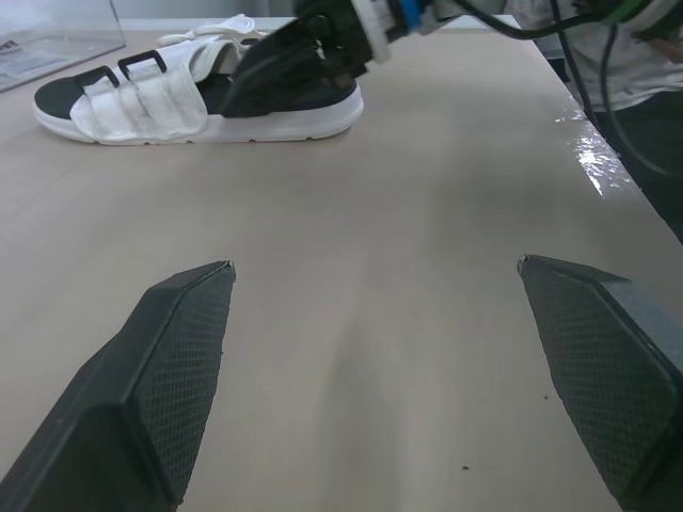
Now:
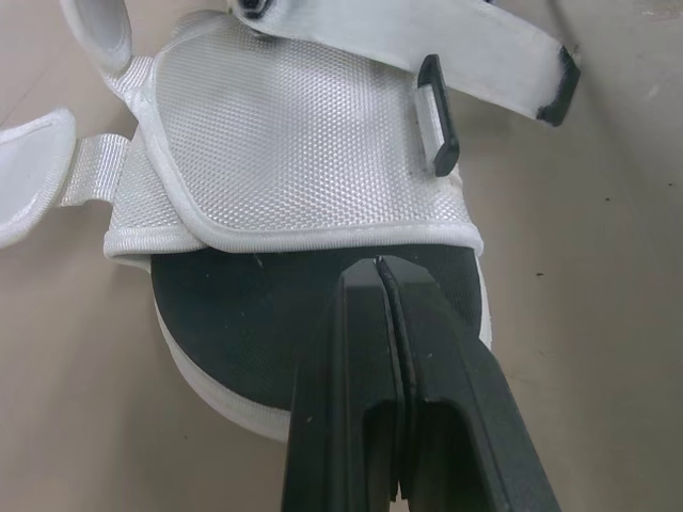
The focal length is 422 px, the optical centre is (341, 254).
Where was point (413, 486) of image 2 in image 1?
on the gripper
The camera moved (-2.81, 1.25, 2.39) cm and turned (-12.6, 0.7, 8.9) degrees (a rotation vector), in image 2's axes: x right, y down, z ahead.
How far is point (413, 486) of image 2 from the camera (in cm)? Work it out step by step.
Same point in image 1: it moves with the camera, so can't triangulate
Depth by eye: about 6.2 cm
